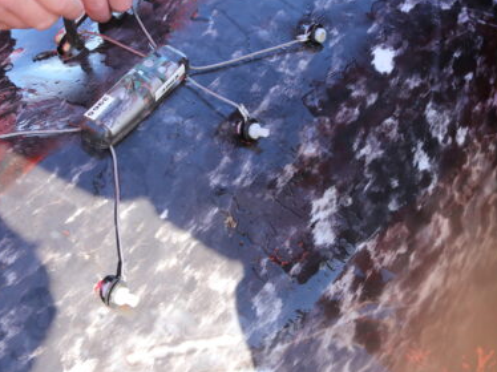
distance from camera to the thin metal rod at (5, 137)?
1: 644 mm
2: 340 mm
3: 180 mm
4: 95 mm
1
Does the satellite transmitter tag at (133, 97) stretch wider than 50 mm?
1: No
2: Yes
1
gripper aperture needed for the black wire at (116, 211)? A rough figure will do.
3 mm
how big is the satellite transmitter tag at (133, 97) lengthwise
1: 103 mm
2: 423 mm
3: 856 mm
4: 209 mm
1
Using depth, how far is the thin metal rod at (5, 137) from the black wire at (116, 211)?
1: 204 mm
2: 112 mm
2
